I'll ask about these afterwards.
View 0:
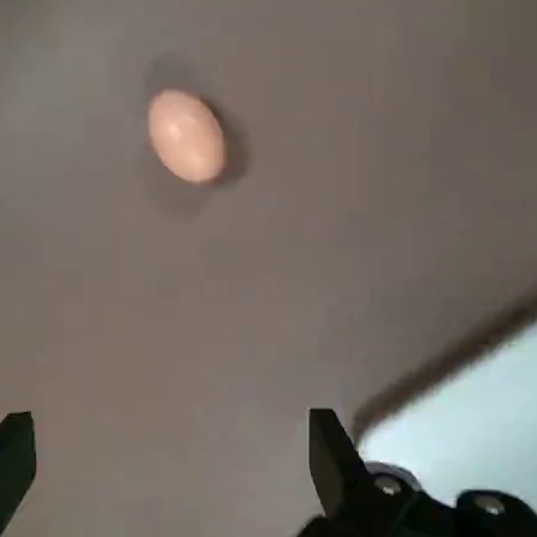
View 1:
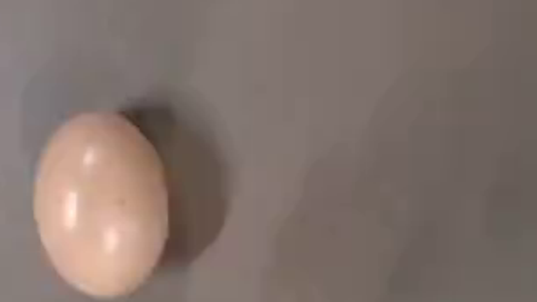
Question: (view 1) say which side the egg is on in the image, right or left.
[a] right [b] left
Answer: [b]

